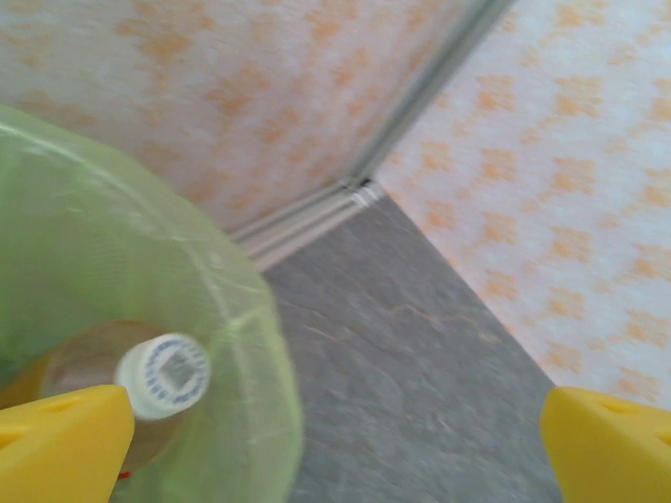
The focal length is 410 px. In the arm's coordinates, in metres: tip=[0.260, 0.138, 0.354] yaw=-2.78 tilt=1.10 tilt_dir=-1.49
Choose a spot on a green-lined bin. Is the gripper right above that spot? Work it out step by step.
Green-lined bin: at (246, 325)
Going straight down, the gripper lands at: (243, 446)
Offset right in the image ~ -0.006 m
Offset up in the image ~ 0.043 m
Image right, in the arm's axes = (cos(yaw), sin(yaw)) = (cos(-2.78), sin(-2.78)) = (-0.935, -0.354)
Image up, in the arm's axes = (-sin(yaw), cos(yaw)) = (0.354, -0.935)
Move = offset right * image right + offset up * image up = -0.006 * (-0.935, -0.354) + 0.043 * (0.354, -0.935) = (0.021, -0.038) m
Target = tip + move = (0.260, 0.138) + (0.021, -0.038) = (0.281, 0.100) m
Distance to move = sqrt(0.021**2 + (-0.038)**2) = 0.043 m
Lined up (within 0.02 m)? 0.043 >= 0.02, so no
